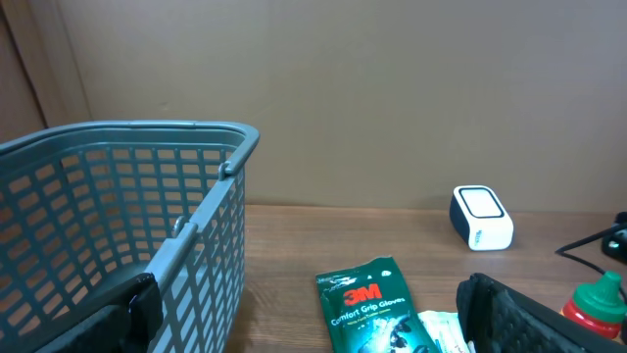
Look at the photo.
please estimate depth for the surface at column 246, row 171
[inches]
Approximately 30.3 in.
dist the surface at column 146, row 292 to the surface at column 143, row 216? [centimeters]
Approximately 48.9 cm.
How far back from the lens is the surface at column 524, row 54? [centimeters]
Approximately 61.4 cm.
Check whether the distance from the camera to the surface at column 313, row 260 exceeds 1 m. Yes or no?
No.
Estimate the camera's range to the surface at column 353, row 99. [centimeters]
Approximately 67.7 cm.
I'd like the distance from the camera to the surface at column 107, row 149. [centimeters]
Approximately 46.3 cm.
